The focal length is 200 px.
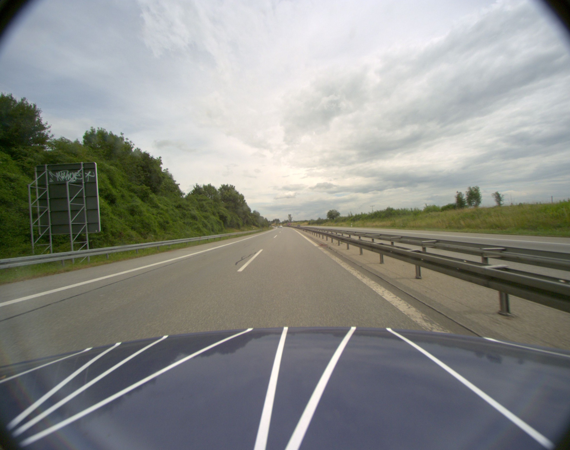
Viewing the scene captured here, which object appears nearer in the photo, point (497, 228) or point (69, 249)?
point (69, 249)

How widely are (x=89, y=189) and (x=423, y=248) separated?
1597 cm

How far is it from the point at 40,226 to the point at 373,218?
173ft

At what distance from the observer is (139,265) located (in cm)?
942

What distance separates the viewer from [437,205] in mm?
33471

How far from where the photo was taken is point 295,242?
17.4 m

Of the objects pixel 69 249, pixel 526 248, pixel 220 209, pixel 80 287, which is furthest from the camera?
pixel 220 209

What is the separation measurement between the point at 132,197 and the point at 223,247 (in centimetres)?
1277

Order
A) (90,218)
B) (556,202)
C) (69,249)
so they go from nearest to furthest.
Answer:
(90,218) < (69,249) < (556,202)

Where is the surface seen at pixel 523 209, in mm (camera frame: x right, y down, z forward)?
(23152, -1710, 19528)

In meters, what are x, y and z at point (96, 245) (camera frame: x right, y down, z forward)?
(-12.75, 1.27, 13.48)

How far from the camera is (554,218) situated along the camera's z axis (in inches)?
636

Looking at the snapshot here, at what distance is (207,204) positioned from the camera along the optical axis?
3863cm

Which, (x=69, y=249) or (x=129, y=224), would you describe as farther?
(x=129, y=224)

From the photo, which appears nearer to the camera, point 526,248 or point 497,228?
point 526,248

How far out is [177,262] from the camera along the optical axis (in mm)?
9896

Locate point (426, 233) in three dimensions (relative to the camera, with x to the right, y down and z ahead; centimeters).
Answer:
(1383, 58, 1980)

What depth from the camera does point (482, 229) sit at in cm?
1747

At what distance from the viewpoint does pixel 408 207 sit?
1523 inches

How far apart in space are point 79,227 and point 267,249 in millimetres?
10506

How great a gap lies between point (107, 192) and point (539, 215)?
121ft

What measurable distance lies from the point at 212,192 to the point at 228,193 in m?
13.8

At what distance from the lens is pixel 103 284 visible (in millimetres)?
6346
